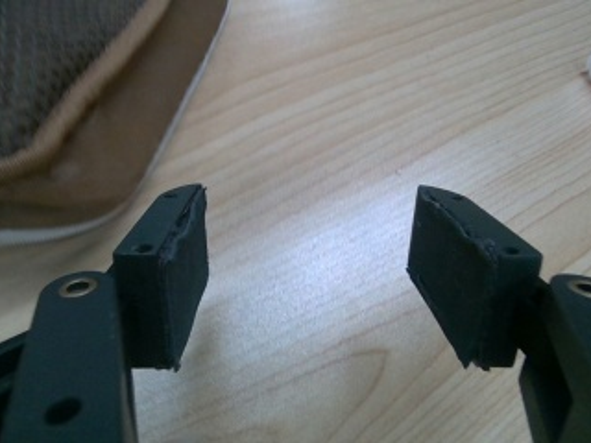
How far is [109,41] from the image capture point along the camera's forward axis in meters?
0.129

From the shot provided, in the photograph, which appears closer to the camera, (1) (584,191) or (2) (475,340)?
(2) (475,340)

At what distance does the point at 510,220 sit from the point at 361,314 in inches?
2.94

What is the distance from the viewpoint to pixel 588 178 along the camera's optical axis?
174mm

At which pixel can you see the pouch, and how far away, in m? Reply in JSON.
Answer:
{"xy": [32, 102], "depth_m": 0.108}

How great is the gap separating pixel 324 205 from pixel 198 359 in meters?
0.071

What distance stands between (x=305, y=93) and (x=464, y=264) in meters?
0.127

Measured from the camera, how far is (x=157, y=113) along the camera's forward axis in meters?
0.154

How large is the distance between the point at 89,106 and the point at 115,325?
8.4cm

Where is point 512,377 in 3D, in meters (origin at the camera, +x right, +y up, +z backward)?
(0.067, -0.048, -0.125)

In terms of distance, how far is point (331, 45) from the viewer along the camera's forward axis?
0.208m

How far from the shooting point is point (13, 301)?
0.121 m

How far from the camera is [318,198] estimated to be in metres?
0.155

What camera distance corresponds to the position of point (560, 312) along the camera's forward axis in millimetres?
66

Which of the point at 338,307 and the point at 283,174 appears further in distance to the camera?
the point at 283,174

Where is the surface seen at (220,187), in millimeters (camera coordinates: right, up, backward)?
(-29, 13, -153)

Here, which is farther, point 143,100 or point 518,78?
point 518,78

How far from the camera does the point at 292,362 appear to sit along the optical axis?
0.122m
